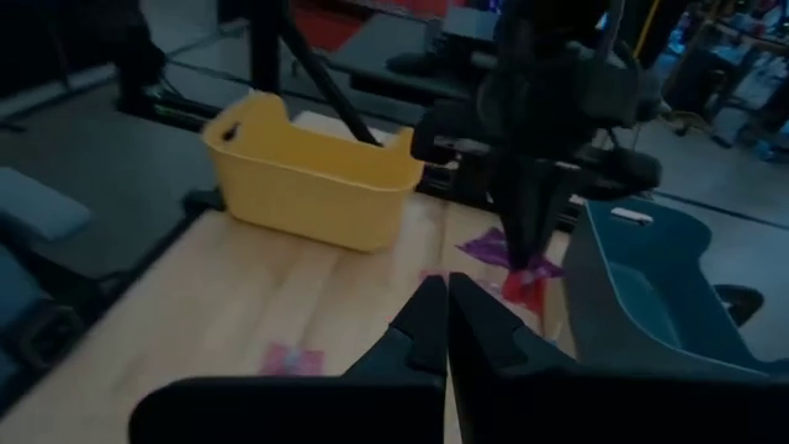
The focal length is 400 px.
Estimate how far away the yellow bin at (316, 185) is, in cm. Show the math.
Real size ≈ 24.1 cm
Opposite edges: (210, 146), (408, 195)
Apparent size = √((408 − 210)² + (195 − 146)²) = 204 px
Depth = focal length × real size ÷ apparent size = 400 × 24.1 ÷ 204 = 47.3 cm
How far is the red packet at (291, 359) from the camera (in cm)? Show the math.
Real size ≈ 5.9 cm
Opposite edges: (263, 358), (322, 362)
Apparent size = √((322 − 263)² + (362 − 358)²) = 59 px
Depth = focal length × real size ÷ apparent size = 400 × 5.9 ÷ 59 = 40.0 cm
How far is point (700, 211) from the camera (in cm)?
263.9
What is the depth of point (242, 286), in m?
0.468
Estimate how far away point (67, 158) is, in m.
1.833
